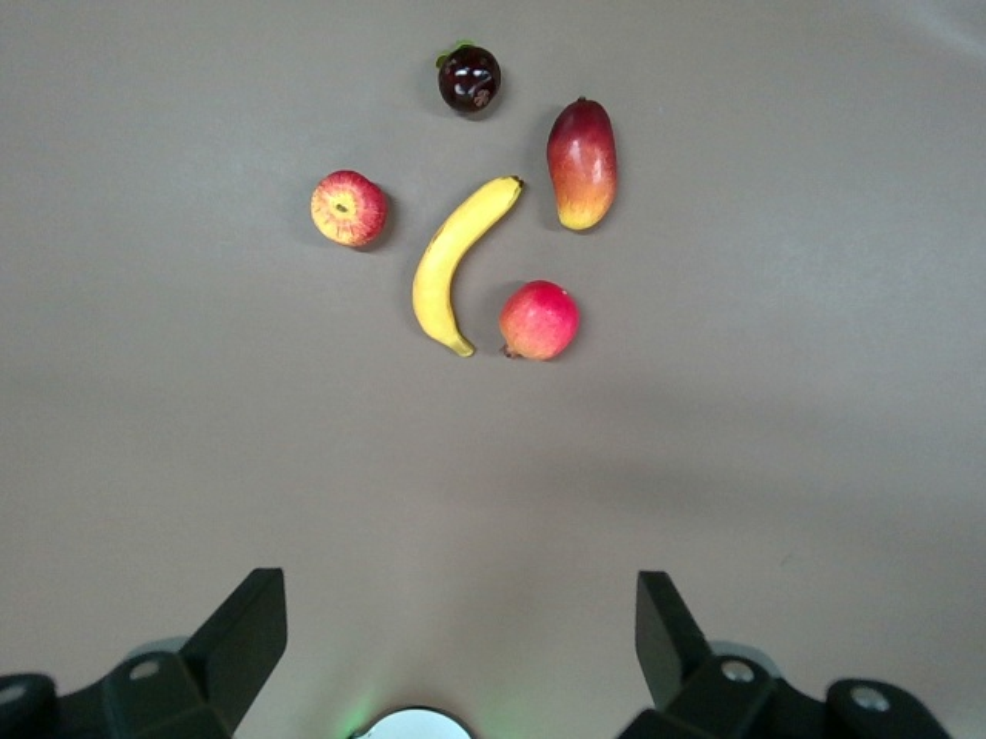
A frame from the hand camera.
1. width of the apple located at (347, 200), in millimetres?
71 mm
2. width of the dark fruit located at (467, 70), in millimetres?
59 mm
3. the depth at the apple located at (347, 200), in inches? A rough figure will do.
22 in
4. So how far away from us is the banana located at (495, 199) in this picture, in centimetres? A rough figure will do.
59 cm
